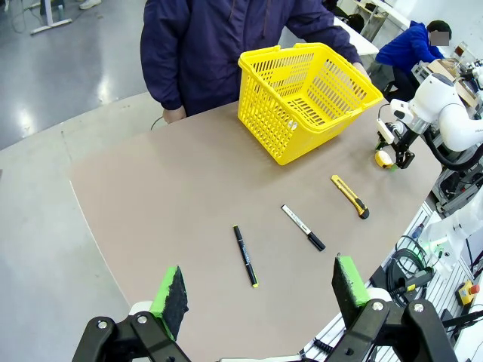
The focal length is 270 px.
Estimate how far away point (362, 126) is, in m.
0.876
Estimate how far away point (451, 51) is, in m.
2.342
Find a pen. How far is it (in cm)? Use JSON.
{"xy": [311, 235], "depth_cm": 59.5}
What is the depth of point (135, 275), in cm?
46.4
